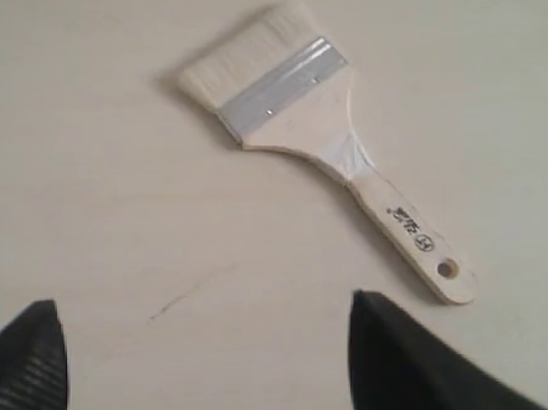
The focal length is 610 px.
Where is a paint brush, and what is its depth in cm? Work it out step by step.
Pixel: (315, 131)
Endpoints: (229, 36), (460, 257)
Span in the image = √((460 − 229)² + (257 − 36)²) = 320 px
Actual span ≈ 21.5 cm
Depth = focal length × actual span / span in the image = 610 × 21.5 / 320 = 41.0 cm
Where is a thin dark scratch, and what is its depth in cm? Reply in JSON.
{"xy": [184, 296], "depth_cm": 38.8}
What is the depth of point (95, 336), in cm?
38.2
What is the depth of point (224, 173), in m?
0.411
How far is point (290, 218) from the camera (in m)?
0.400
